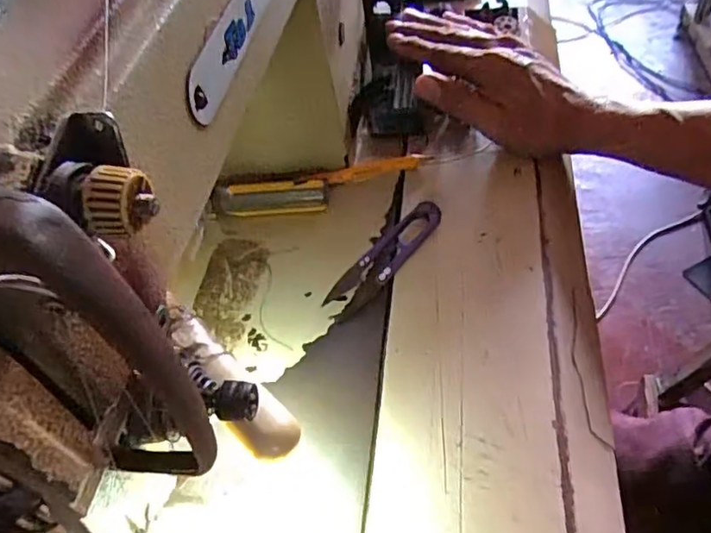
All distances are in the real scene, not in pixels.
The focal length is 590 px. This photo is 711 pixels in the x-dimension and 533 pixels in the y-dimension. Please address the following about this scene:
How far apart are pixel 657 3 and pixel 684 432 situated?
2.199 metres

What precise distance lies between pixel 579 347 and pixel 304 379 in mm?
158

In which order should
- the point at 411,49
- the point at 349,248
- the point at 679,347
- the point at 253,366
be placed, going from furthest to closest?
1. the point at 679,347
2. the point at 411,49
3. the point at 349,248
4. the point at 253,366

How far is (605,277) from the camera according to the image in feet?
4.319

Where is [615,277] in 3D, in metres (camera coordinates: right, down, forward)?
(0.588, 0.025, 1.314)

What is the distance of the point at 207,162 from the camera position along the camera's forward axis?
19.9cm

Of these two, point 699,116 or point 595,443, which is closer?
point 595,443

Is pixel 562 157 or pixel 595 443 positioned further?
pixel 562 157

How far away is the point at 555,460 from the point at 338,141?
26.1cm

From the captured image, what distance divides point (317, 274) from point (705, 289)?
1.209 m

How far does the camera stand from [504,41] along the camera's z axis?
0.410 m

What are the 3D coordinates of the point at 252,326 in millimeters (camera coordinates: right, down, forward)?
(-61, 36, 354)

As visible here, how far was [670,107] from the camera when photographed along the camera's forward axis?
404mm

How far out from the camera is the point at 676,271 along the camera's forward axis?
4.302ft

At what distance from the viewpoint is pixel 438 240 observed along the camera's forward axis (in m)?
0.383

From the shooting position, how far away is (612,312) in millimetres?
1253

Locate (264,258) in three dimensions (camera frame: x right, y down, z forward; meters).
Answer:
(-0.059, -0.005, 0.388)

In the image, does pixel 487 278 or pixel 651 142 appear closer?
pixel 487 278

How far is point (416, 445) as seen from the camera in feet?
0.980

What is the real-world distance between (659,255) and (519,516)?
1.243 metres

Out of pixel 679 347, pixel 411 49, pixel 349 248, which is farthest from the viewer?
pixel 679 347

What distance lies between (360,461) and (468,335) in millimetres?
93

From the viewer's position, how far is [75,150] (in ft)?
0.435
